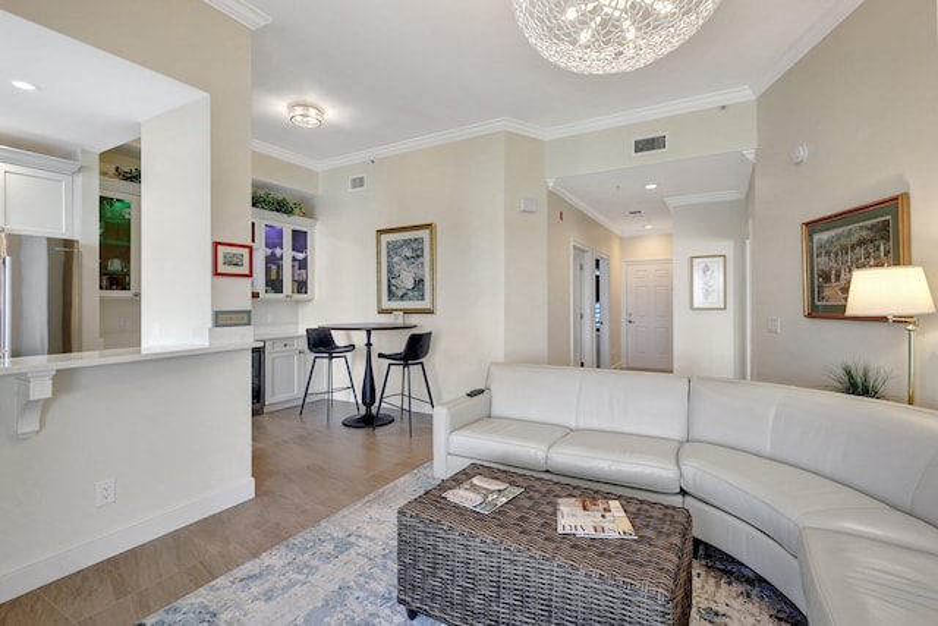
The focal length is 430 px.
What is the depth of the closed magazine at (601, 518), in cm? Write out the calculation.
Opposite edges: (556, 521), (632, 524)
Real size ~ 28.5 cm
Size in pixels = sqrt((632 - 556)**2 + (524 - 521)**2) = 76 px
Depth = focal length * real size / size in pixels = 430 * 28.5 / 76 = 161.2 cm
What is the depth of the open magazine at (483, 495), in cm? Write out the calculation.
Opposite edges: (442, 495), (524, 489)
Real size ~ 34.7 cm
Size in pixels = sqrt((524 - 442)**2 + (495 - 489)**2) = 82 px
Depth = focal length * real size / size in pixels = 430 * 34.7 / 82 = 182.0 cm
